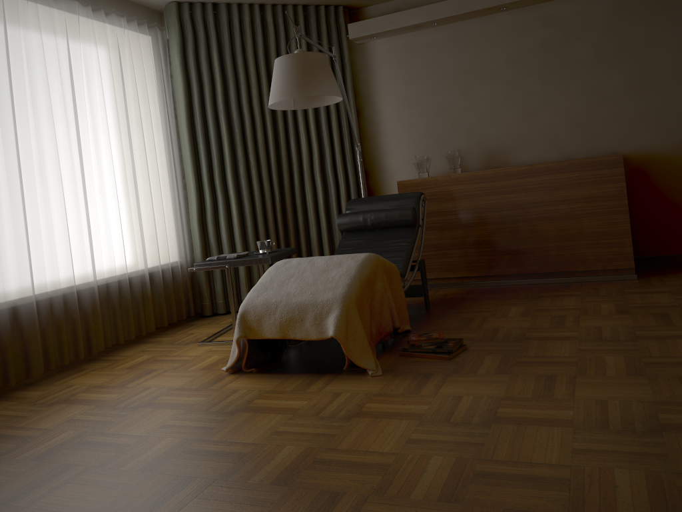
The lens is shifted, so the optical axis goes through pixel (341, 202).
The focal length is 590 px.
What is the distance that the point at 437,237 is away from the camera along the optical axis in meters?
4.69

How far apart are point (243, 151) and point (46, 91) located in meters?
1.57

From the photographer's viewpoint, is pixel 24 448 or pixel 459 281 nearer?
pixel 24 448

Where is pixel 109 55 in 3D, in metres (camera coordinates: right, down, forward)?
(-1.59, -1.01, 4.03)

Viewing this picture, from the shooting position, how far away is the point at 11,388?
3229 millimetres

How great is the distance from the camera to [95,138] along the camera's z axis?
3.85 meters

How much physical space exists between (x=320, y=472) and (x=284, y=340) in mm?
1451

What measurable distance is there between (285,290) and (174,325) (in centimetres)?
185

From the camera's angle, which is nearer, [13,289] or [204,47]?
[13,289]

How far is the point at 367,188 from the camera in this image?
536 cm

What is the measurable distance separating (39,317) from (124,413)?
3.72ft

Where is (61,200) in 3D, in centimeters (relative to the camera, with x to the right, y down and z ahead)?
(-168, -2, 354)

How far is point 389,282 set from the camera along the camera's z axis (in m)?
3.29

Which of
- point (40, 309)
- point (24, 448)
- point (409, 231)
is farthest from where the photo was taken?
point (409, 231)

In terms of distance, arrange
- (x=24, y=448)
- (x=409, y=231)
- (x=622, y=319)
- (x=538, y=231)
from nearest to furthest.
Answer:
(x=24, y=448) < (x=622, y=319) < (x=409, y=231) < (x=538, y=231)

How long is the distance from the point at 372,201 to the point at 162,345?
1744mm

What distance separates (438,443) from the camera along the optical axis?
6.33ft

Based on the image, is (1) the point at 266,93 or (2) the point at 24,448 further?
(1) the point at 266,93

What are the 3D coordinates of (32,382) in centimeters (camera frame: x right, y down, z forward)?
(-173, 101, 330)

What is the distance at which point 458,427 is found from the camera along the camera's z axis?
6.68ft

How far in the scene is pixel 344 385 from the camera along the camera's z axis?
263 cm

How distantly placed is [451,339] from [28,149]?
2591 millimetres

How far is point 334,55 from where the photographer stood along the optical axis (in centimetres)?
422
